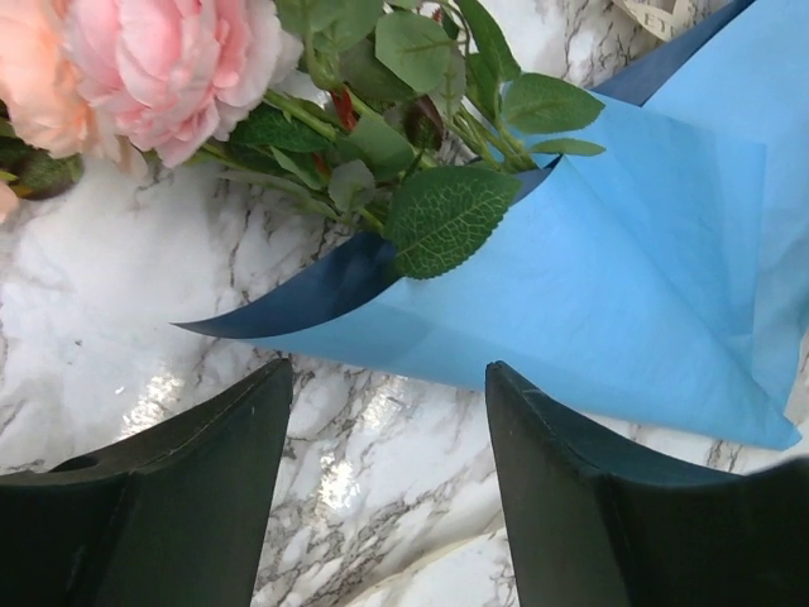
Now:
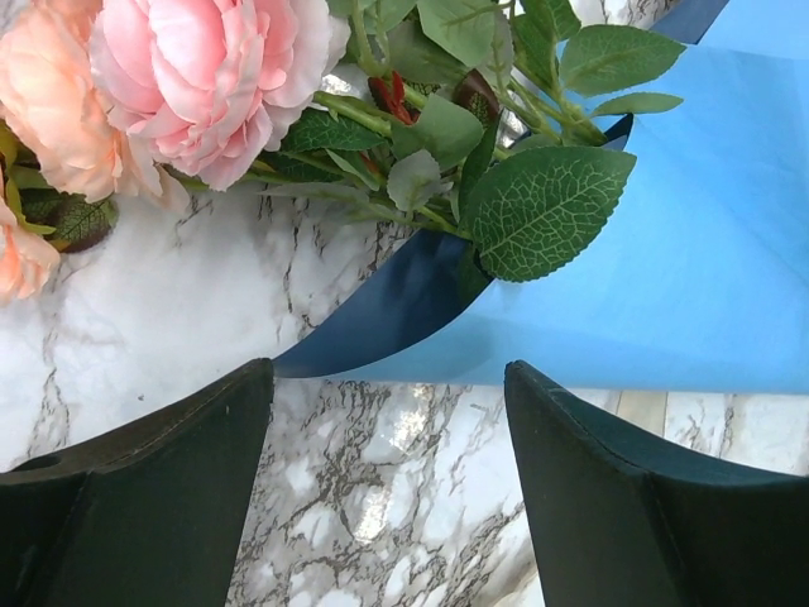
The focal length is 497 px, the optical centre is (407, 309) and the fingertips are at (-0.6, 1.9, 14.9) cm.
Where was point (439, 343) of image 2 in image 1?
[353, 326]
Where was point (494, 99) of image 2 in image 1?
[440, 123]
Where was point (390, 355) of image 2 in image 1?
[304, 329]
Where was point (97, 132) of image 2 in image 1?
[68, 97]
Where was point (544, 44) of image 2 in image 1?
[491, 82]
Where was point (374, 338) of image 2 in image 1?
[305, 322]
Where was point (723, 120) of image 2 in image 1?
[653, 175]
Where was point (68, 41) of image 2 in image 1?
[50, 13]
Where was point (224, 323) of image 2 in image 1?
[167, 285]
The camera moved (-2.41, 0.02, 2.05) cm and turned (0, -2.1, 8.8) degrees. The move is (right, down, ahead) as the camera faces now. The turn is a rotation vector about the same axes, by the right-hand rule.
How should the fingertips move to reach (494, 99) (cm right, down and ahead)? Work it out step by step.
In image 1: (440, 123)
Lens distortion: small
Without the rotation = (440, 123) rotated by (0, 2.1, -8.8) degrees = (429, 118)
Shift in x = 429 − 494 = -65 px
Pixels from centre = 429 − 407 = 22 px
Depth = (focal length × move right − pixels from centre × move ahead) ÷ shift = (497 × (-2.41) − 22 × 2.05) ÷ (-65) = (-1197.77 − 45.1) ÷ (-65) = -1242.87 ÷ (-65) = 19.1 cm
Right of the camera = (x − centre x) × depth ÷ focal length = (494 − 407) × 19.1 ÷ 497 = 3.3 cm
Down from the camera = (y − centre y) × depth ÷ focal length = (99 − 309) × 19.1 ÷ 497 = -8.1 cm
From the fingertips = (right, down, depth) − fingertips = (3.3, -8.1, 19.1) − (-0.6, 1.9, 14.9) = (3.9, -10.0, 4.2) cm
Would the fingertips close on that exact spot? no
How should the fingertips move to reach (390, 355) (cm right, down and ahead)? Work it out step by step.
In image 1: (304, 329)
Lens distortion: small
Without the rotation = (304, 329) rotated by (0, 2.1, -8.8) degrees = (327, 343)
Shift in x = 327 − 390 = -63 px
Pixels from centre = 327 − 407 = -80 px
Depth = (focal length × move right − pixels from centre × move ahead) ÷ shift = (497 × (-2.41) − (-80) × 2.05) ÷ (-63) = (-1197.77 − (-164)) ÷ (-63) = -1033.77 ÷ (-63) = 16.4 cm
Right of the camera = (x − centre x) × depth ÷ focal length = (390 − 407) × 16.4 ÷ 497 = -0.6 cm
Down from the camera = (y − centre y) × depth ÷ focal length = (355 − 309) × 16.4 ÷ 497 = 1.5 cm
From the fingertips = (right, down, depth) − fingertips = (-0.6, 1.5, 16.4) − (-0.6, 1.9, 14.9) = (0.0, -0.4, 1.5) cm
Would the fingertips close on that exact spot? maybe
